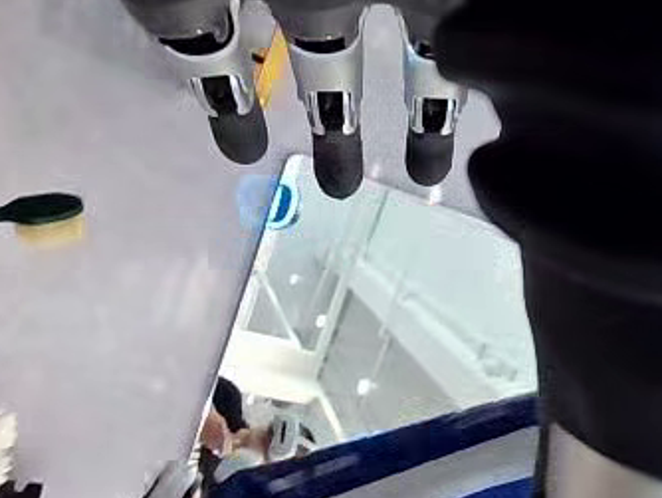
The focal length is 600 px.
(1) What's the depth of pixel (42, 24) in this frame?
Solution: 50.5cm
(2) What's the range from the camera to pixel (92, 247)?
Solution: 55.8cm
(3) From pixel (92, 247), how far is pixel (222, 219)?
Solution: 11.2cm
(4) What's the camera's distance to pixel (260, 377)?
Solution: 62.8cm
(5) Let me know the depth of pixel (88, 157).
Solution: 53.9cm
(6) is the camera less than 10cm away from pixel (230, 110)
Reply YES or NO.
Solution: NO
